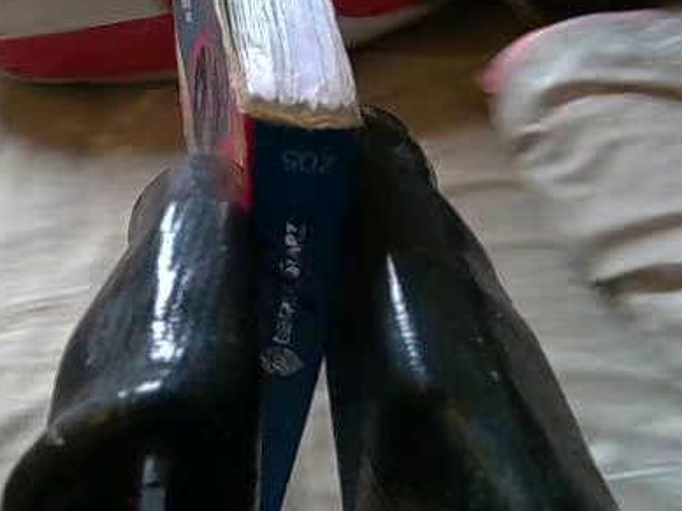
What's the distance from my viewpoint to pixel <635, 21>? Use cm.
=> 65.9 centimetres, roughly.
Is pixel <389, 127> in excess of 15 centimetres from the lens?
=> No
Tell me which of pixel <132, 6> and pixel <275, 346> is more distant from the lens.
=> I think pixel <132, 6>.
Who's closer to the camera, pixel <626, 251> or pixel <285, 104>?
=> Pixel <285, 104> is closer.
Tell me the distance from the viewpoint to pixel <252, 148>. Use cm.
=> Maybe 6.8 centimetres.
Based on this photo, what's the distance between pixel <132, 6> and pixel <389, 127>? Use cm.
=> Close to 68.5 centimetres.
